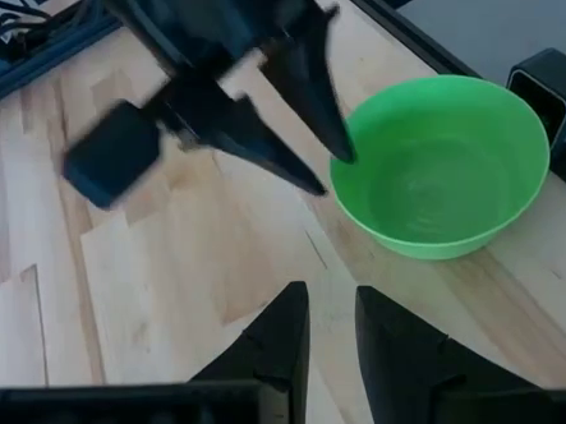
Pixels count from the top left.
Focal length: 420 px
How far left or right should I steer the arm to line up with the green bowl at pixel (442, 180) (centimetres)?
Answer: 8.4 cm right.
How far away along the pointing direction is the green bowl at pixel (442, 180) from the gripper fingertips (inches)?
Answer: 6.6 in.
